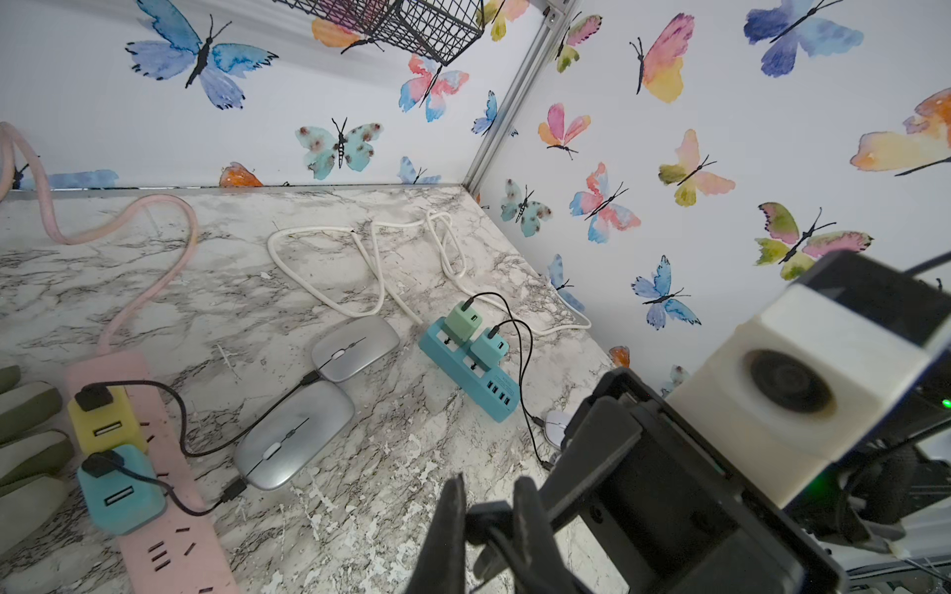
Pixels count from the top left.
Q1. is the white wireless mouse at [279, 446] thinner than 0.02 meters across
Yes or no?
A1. No.

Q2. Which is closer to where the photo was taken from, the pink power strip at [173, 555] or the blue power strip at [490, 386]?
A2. It looks like the pink power strip is nearer.

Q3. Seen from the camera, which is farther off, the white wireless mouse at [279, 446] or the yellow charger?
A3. My answer is the white wireless mouse.

